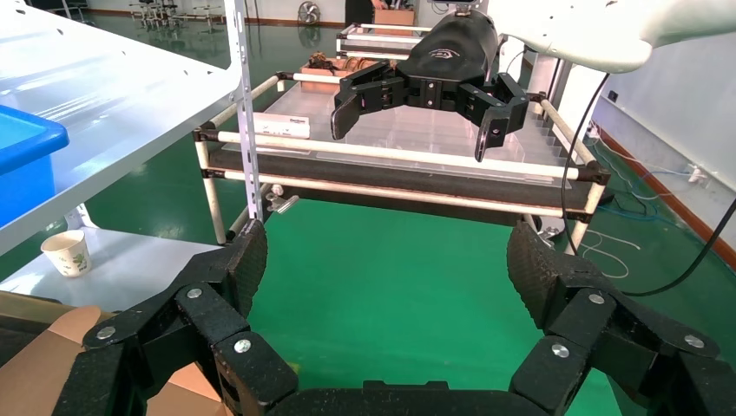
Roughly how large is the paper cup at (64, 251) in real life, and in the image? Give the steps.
Real span ≈ 9.6 cm
Edge pixels: (60, 233), (71, 277)
Apparent span = √((71 - 60)² + (277 - 233)²) = 45 px
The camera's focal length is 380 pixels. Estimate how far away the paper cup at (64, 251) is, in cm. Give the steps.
Depth = focal length · real span / apparent span = 380 · 9.6 / 45 = 81.1 cm
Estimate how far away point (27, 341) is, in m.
0.59
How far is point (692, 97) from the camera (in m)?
2.10
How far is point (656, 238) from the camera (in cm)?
200.5
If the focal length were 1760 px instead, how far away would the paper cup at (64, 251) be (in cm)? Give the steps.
Depth = focal length · real span / apparent span = 1760 · 9.6 / 45 = 375.5 cm
